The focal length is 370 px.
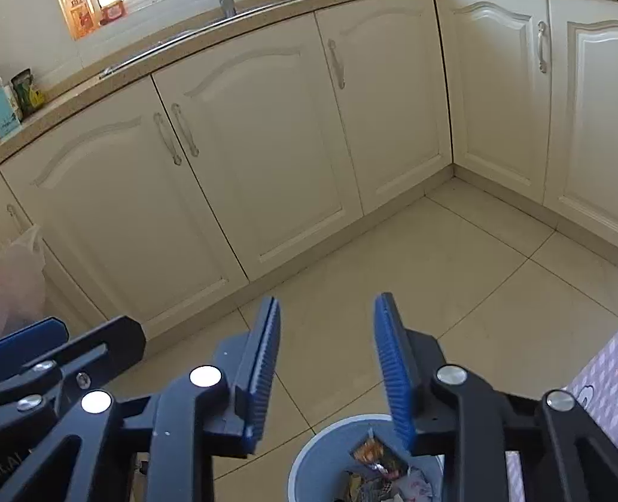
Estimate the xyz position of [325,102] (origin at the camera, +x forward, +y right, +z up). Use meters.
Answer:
(0.918, 0.041, 0.392)

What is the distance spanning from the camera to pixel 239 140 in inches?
34.05

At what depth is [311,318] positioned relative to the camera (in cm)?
105.9

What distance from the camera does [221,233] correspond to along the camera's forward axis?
0.98 m

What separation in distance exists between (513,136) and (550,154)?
14.1 cm

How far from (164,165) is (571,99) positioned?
1029mm

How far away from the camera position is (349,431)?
555mm

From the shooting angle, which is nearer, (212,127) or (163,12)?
(212,127)

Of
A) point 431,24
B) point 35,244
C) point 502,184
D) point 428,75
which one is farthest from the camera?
point 502,184

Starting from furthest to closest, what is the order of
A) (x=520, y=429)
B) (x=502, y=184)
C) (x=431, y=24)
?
1. (x=502, y=184)
2. (x=431, y=24)
3. (x=520, y=429)

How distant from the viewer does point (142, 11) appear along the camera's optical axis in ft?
3.33

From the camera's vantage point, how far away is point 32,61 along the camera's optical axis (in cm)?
88.4

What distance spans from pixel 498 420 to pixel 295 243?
1064 mm

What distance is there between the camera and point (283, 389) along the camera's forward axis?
0.91m

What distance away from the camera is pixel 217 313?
1.12 m

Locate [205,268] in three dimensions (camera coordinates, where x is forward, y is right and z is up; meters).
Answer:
(1.013, -0.291, -0.054)

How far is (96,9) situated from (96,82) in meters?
0.65

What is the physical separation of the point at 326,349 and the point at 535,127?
2.820 feet

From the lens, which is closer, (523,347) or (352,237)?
(523,347)

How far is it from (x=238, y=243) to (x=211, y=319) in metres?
0.28

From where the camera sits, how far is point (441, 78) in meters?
1.06

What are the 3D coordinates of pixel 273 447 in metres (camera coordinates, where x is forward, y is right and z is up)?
(0.796, -0.088, -0.473)

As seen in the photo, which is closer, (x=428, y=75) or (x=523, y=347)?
(x=523, y=347)
